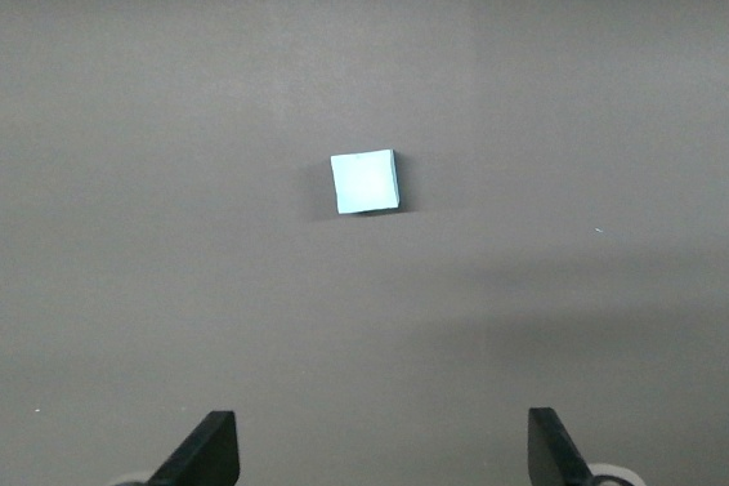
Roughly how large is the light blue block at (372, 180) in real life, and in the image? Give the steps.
True span: about 6.4 cm
Opposite edges: (335, 185), (396, 178)
Apparent span = sqrt((396 - 335)^2 + (185 - 178)^2) = 61 px
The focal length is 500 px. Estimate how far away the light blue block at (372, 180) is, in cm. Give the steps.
Depth = focal length * true span / apparent span = 500 * 6.4 / 61 = 52.5 cm
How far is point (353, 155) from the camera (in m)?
0.505
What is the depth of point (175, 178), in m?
0.565
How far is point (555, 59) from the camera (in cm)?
53.6
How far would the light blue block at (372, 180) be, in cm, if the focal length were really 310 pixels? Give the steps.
Depth = focal length * true span / apparent span = 310 * 6.4 / 61 = 32.5 cm
